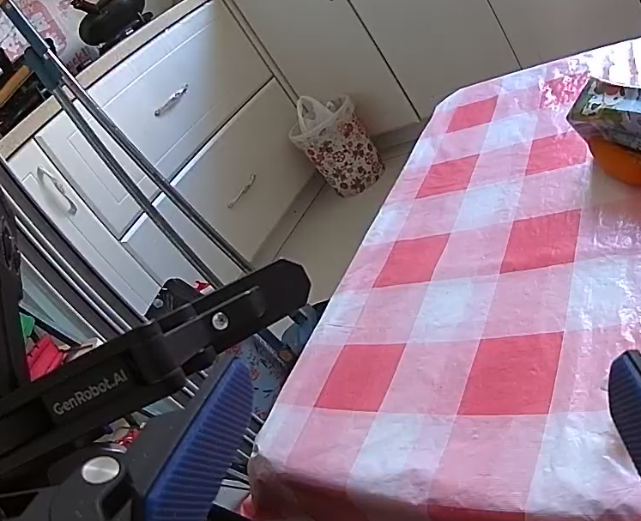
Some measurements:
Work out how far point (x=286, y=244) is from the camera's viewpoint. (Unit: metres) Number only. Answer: 1.639
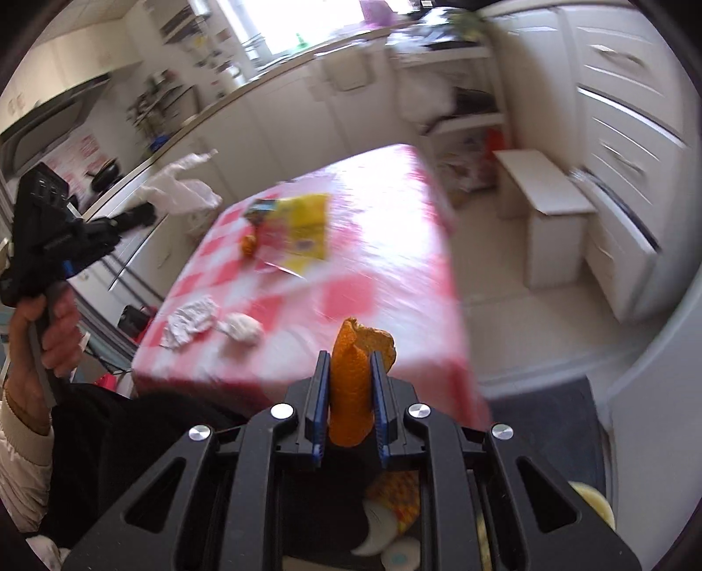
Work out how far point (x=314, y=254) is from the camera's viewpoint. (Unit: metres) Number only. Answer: 0.331
